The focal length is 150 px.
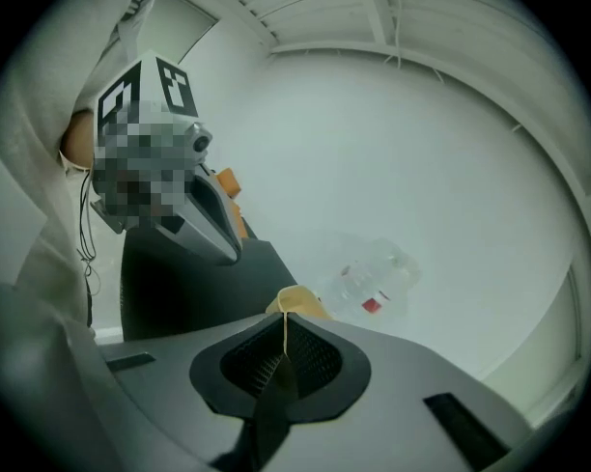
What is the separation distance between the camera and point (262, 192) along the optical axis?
45.32 inches

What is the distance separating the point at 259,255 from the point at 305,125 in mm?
1157

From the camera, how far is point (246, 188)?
48.24 inches

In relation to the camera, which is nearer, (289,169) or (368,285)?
(368,285)

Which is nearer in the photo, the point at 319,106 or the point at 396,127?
the point at 396,127

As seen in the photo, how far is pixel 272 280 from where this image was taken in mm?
327

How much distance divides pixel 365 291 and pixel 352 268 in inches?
4.57

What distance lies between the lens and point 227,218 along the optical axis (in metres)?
0.148

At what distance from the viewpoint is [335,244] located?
87.9cm

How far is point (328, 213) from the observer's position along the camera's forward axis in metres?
0.912

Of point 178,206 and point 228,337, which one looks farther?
point 178,206

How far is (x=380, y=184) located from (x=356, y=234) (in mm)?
326

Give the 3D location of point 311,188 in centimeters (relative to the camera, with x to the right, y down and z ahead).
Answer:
(11.0, -32.5, 97.5)

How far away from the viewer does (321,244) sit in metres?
0.922

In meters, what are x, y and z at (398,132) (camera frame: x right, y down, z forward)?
(0.655, -0.658, 0.712)

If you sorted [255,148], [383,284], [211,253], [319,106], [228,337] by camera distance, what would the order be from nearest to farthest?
[228,337] < [211,253] < [383,284] < [319,106] < [255,148]

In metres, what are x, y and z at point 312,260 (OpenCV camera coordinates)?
(0.111, 0.158, 0.942)

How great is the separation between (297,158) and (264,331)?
1146 millimetres

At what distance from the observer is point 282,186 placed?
1075 mm

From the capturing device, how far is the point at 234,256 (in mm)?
139

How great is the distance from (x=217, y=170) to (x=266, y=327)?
177.5 cm

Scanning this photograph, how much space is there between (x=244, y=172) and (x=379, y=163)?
1.091 metres

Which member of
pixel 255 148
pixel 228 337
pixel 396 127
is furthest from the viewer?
pixel 255 148
